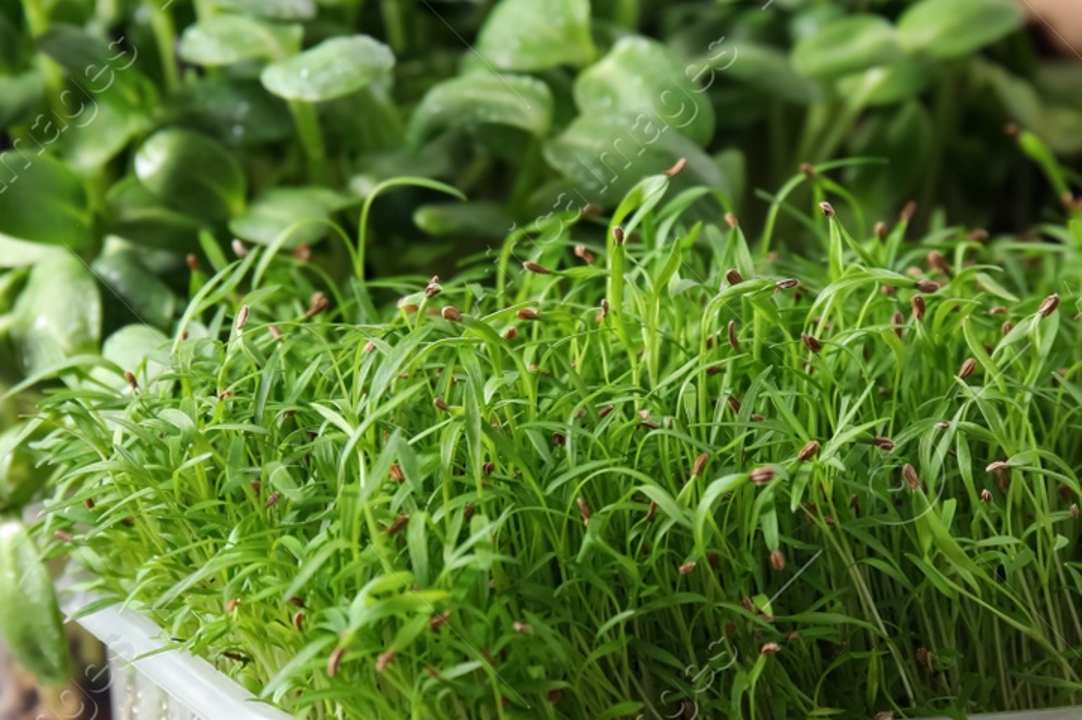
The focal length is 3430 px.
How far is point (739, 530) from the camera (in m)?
0.40
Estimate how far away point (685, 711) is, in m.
0.40
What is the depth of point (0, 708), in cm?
50.5
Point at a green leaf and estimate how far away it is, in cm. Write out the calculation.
Location: (625, 155)
Edges: (545, 153), (718, 165)
Apparent span = sqrt((718 - 545)^2 + (165 - 153)^2) = 173 px
Physical span ≈ 2.3 cm
Distance from the camera = focal length * physical span / apparent span = 3430 * 2.3 / 173 = 45.6 cm
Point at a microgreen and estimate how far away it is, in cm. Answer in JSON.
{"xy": [862, 477], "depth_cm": 40.5}
